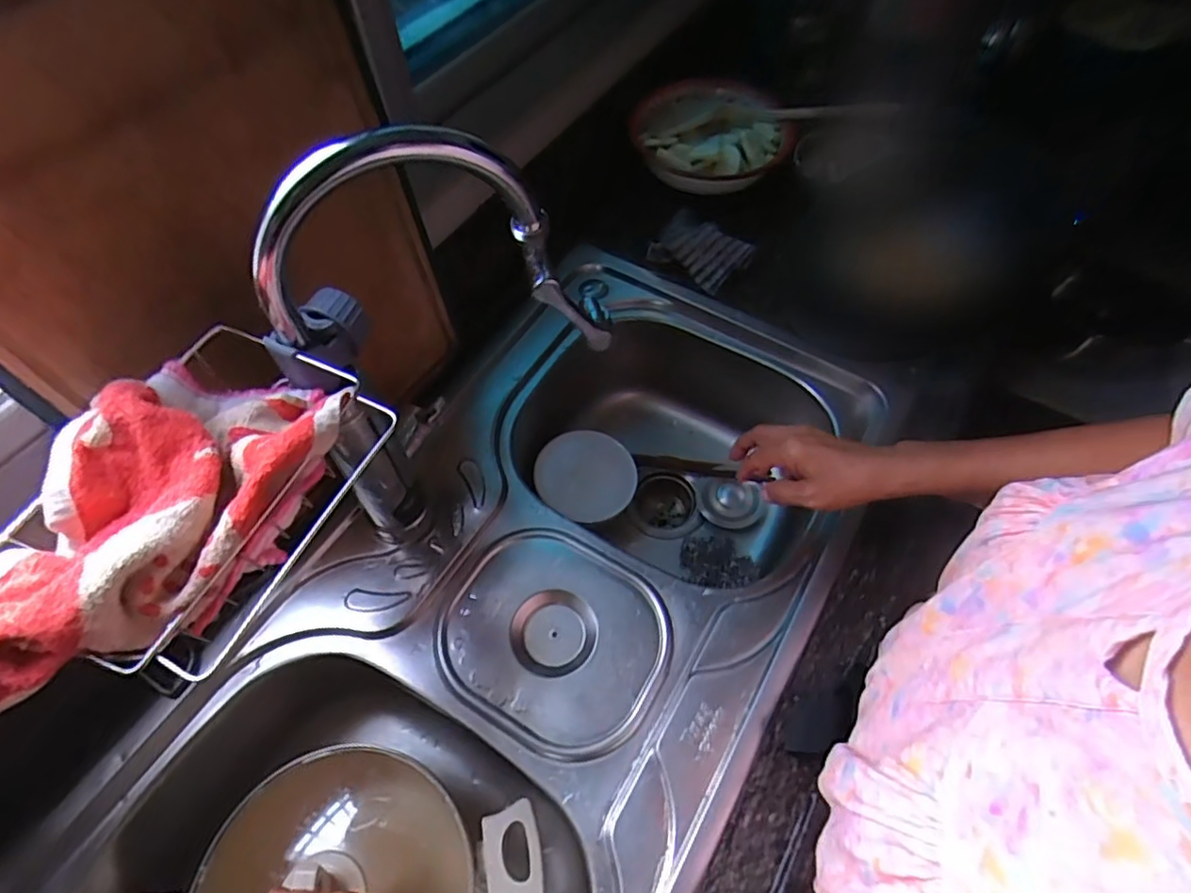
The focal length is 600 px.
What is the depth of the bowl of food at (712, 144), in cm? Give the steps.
Opposite edges: (629, 135), (796, 135)
True size ≈ 21.8 cm
Size in the image = 796 - 629 = 167 px
Distance = focal length · true size / size in the image = 600 · 21.8 / 167 = 78.3 cm
